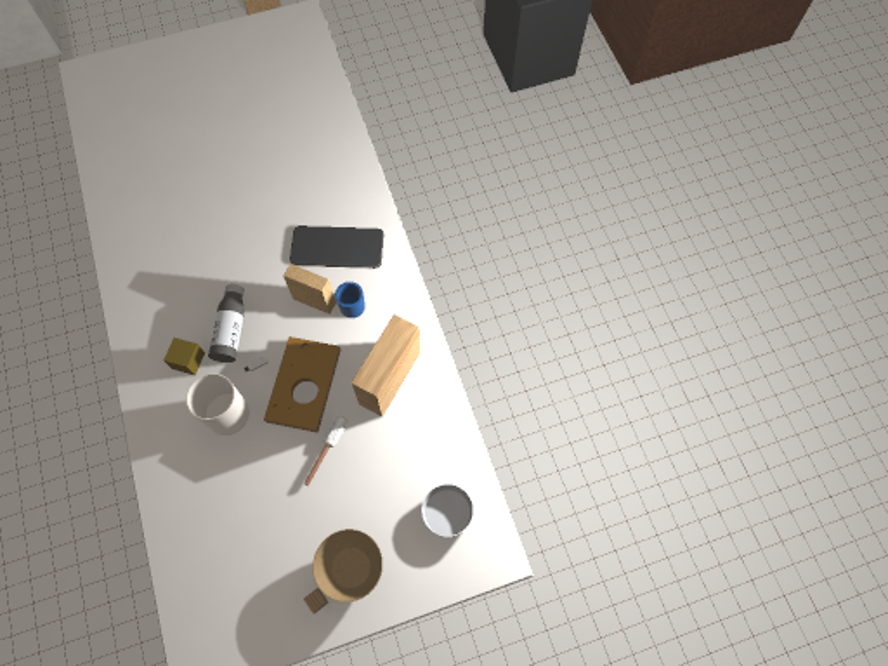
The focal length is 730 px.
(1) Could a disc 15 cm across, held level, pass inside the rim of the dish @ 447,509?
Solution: no
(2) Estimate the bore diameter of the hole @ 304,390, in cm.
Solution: 4
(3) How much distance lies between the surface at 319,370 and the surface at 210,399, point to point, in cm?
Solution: 18
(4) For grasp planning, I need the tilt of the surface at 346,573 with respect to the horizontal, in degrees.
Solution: 0
